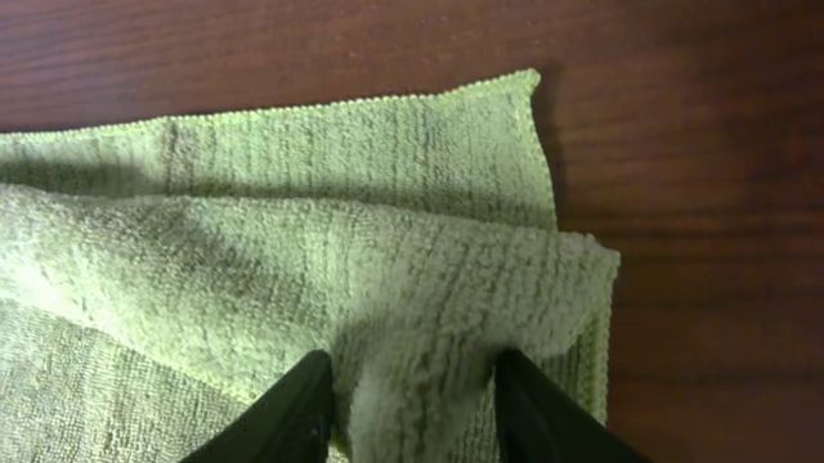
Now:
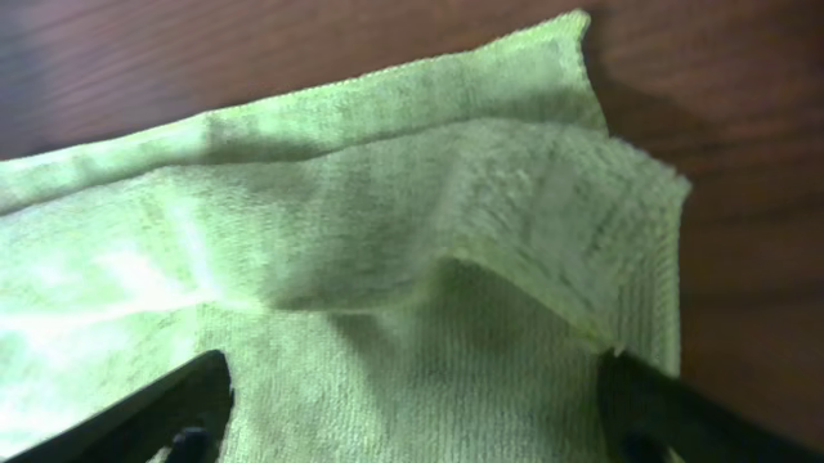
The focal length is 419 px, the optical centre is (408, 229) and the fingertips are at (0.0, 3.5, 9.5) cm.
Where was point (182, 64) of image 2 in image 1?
[154, 65]
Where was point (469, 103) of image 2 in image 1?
[429, 142]
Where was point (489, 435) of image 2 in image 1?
out of view
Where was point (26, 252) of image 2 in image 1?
out of view
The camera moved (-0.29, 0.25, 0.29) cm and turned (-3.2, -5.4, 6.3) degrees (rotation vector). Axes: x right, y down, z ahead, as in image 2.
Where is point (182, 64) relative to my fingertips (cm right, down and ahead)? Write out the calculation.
In image 1: (154, 65)
Lens distortion: small
Without the rotation = (154, 65) rotated by (3.2, 5.4, -6.3) degrees = (184, 73)
Shift in y = 73 - 64 = 9 px, too small to triangulate
Depth by eye ≈ 17.2 cm
Right of the camera = (x - centre x) · depth / focal length = (182 - 408) · 17.2 / 419 = -9.3 cm
Down from the camera = (y - centre y) · depth / focal length = (64 - 229) · 17.2 / 419 = -6.8 cm
Offset = (right, down, depth) - fingertips = (-9.3, -6.8, 17.2) - (0.0, 3.5, 9.5) = (-9.3, -10.3, 7.7) cm
Between the fingers? no
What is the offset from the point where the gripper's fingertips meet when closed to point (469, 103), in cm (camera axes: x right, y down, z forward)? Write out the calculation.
In image 1: (429, 142)
Lens distortion: small
Without the rotation = (429, 142) rotated by (3.2, 5.4, -6.3) degrees = (458, 112)
Shift in x = 458 - 469 = -11 px
Pixels from centre = 458 - 408 = 50 px
Depth = (focal length · move right - pixels from centre · move ahead) / shift = (419 · (-0.29) - 50 · 0.29) / (-11) = (-121.51 - 14.5) / (-11) = -136.01 / (-11) = 12.4 cm
Right of the camera = (x - centre x) · depth / focal length = (469 - 408) · 12.4 / 419 = 1.8 cm
Down from the camera = (y - centre y) · depth / focal length = (103 - 229) · 12.4 / 419 = -3.7 cm
Offset = (right, down, depth) - fingertips = (1.8, -3.7, 12.4) - (0.0, 3.5, 9.5) = (1.8, -7.2, 2.9) cm
Between the fingers? no
